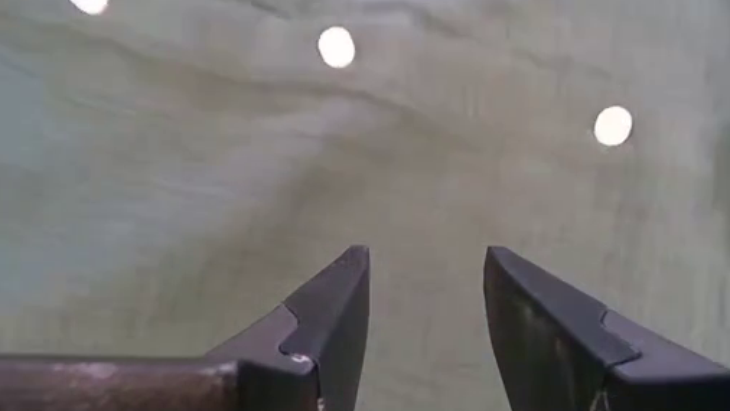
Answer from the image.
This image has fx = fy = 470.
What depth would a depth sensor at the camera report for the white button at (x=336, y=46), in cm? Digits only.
16.1
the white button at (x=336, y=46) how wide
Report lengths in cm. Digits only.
1.2
